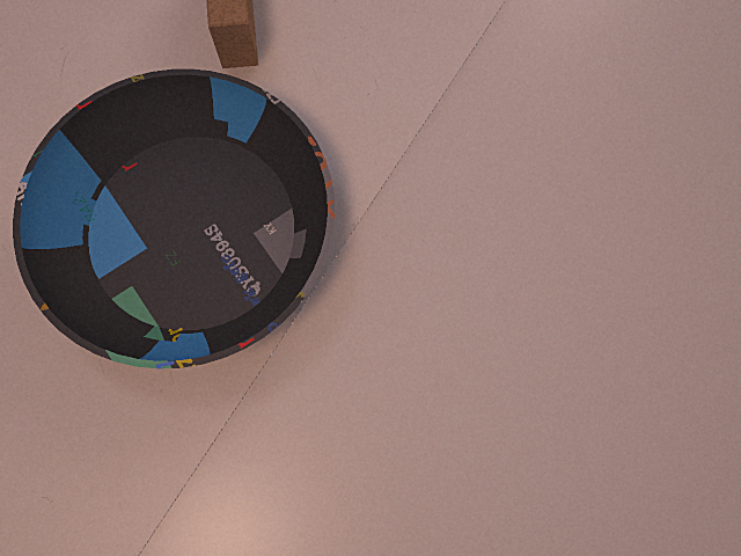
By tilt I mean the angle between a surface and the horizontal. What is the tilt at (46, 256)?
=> Approx. 60 deg.
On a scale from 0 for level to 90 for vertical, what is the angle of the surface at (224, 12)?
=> Approx. 0 deg.
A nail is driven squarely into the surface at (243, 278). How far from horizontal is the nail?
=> Approx. 90 deg.
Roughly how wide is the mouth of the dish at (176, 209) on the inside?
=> Approx. 12 cm.
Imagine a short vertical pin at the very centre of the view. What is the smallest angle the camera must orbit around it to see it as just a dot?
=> Approx. 14 deg.
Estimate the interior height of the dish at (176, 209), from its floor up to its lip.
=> Approx. 3 cm.
